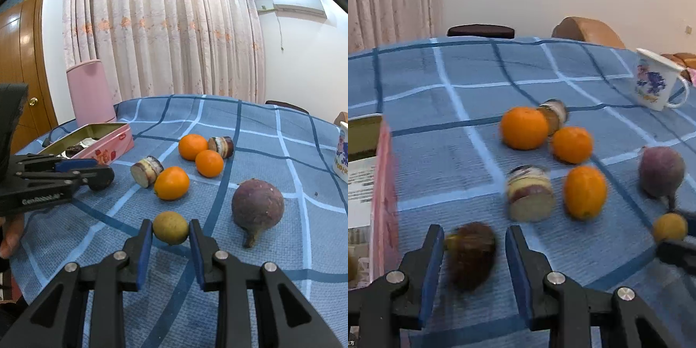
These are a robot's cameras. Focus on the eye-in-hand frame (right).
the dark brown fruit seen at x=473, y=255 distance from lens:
10.9 centimeters
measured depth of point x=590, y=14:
210.9 centimeters
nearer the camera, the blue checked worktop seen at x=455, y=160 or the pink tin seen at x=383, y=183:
the pink tin
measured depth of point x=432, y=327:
10.6 centimeters
